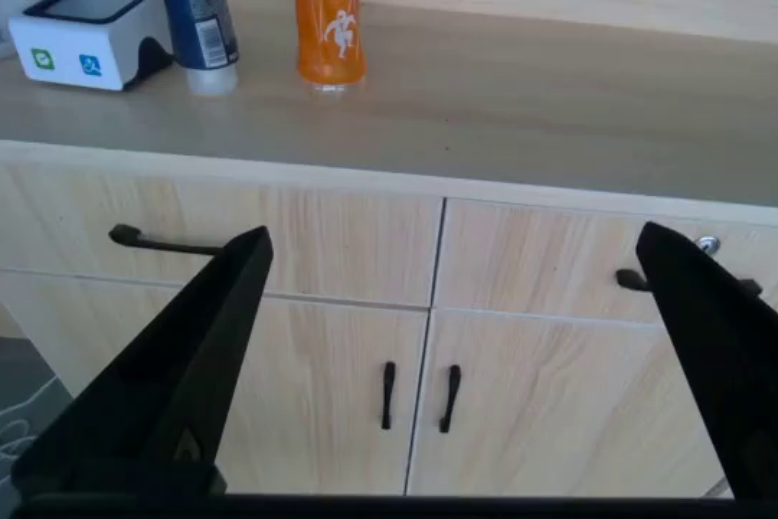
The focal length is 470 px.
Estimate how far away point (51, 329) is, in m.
0.523
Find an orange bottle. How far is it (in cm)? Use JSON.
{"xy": [330, 55], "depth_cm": 43.4}
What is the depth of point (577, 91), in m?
0.527
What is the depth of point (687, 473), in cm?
79.5
